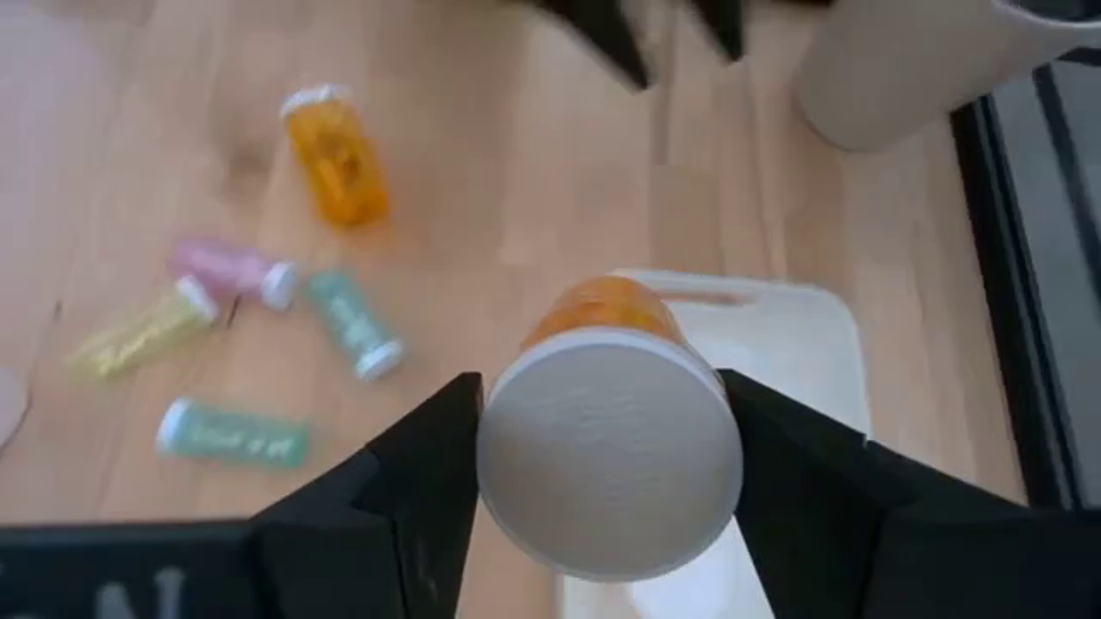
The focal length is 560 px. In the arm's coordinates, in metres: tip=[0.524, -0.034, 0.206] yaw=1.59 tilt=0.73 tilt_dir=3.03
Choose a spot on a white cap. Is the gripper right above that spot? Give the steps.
White cap: at (611, 451)
Spot straight below the gripper: (602, 403)
Offset right in the image ≈ -0.002 m
Offset up in the image ≈ -0.011 m
Image right, in the arm's axes = (cos(yaw), sin(yaw)) = (cos(1.59), sin(1.59)) = (-0.019, 1.000)
Image up, in the arm's axes = (-sin(yaw), cos(yaw)) = (-1.000, -0.019)
Move = offset right × image right + offset up × image up = -0.002 × (-0.019, 1.000) + (-0.011) × (-1.000, -0.019) = (0.011, -0.002) m
New position = tip + move = (0.524, -0.034) + (0.011, -0.002) = (0.535, -0.036) m
Distance to move = √(0.011² + (-0.002)²) = 0.011 m
Lined up (within 0.02 m)? 0.011 < 0.02, so yes
